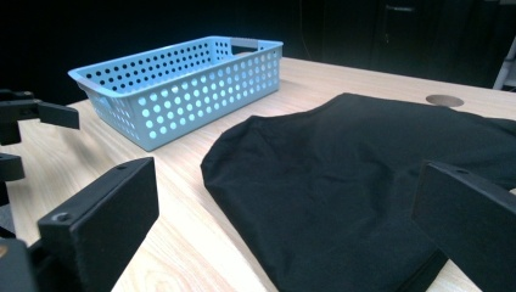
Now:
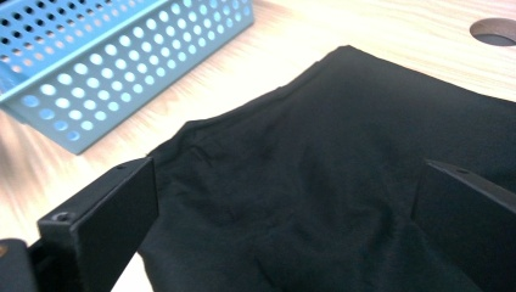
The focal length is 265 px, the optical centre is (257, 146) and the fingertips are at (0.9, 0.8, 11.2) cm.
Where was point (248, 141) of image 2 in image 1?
[290, 133]
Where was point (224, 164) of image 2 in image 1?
[275, 142]
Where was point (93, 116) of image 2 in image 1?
[169, 124]
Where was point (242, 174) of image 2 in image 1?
[287, 148]
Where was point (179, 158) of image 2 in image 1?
[246, 135]
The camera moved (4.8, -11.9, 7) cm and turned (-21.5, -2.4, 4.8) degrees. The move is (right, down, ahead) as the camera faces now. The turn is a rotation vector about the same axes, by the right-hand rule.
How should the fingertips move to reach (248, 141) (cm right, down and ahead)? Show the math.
Same point in image 1: (290, 133)
Lens distortion: small
Corrected for the turn = (290, 133) rotated by (21.5, 2.4, -4.8) degrees = (299, 22)
Disparity in y = 22 - 141 = -119 px
Pixels from centre = 22 - 146 = -124 px
Depth = (focal length * move down - pixels from centre * move ahead) / disparity = (265 * (-11.9) - (-124) * 7) / (-119) = (-3153.5 - (-868)) / (-119) = -2285.5 / (-119) = 19.2 cm
Right of the camera = (x - centre x) * depth / focal length = (248 - 257) * 19.2 / 265 = -0.7 cm
Down from the camera = (y - centre y) * depth / focal length = (141 - 146) * 19.2 / 265 = -0.4 cm
Offset = (right, down, depth) - fingertips = (-0.7, -0.4, 19.2) - (0.9, 0.8, 11.2) = (-1.6, -1.2, 8.0) cm
Between the fingers? no
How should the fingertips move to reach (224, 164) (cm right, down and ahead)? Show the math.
Same point in image 1: (275, 142)
Lens distortion: small
Corrected for the turn = (275, 142) rotated by (21.5, 2.4, -4.8) degrees = (283, 35)
Disparity in y = 35 - 164 = -129 px
Pixels from centre = 35 - 146 = -111 px
Depth = (focal length * move down - pixels from centre * move ahead) / disparity = (265 * (-11.9) - (-111) * 7) / (-129) = (-3153.5 - (-777)) / (-129) = -2376.5 / (-129) = 18.4 cm
Right of the camera = (x - centre x) * depth / focal length = (224 - 257) * 18.4 / 265 = -2.3 cm
Down from the camera = (y - centre y) * depth / focal length = (164 - 146) * 18.4 / 265 = 1.2 cm
Offset = (right, down, depth) - fingertips = (-2.3, 1.2, 18.4) - (0.9, 0.8, 11.2) = (-3.2, 0.4, 7.2) cm
Between the fingers? no
